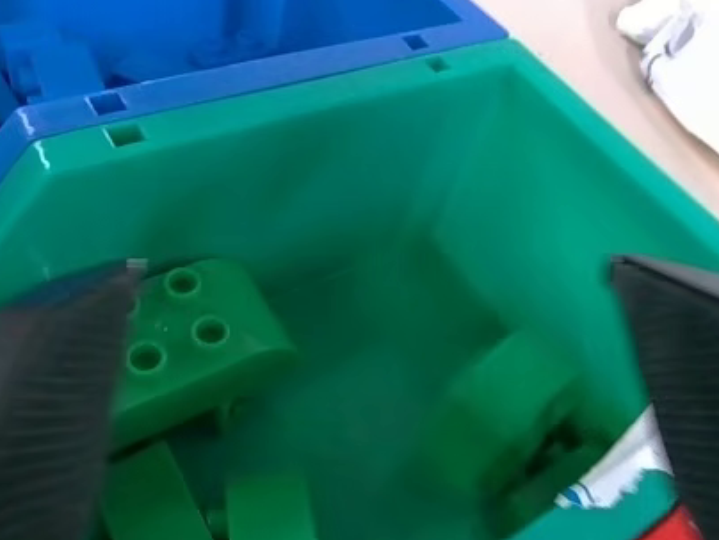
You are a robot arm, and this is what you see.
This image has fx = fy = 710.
**The point at (24,391) is how far from the camera?**
~0.065 metres

**How far does the point at (522,56) lie from the point of view of this shot?**
~0.207 metres

**Looking at this photo, what's the depth of the point at (38,401)?**
~0.068 metres

**What's the camera depth reading for the point at (125,539)?**
~0.151 metres

**What's the distance from my viewpoint to the point at (563,198)?**
~0.205 metres

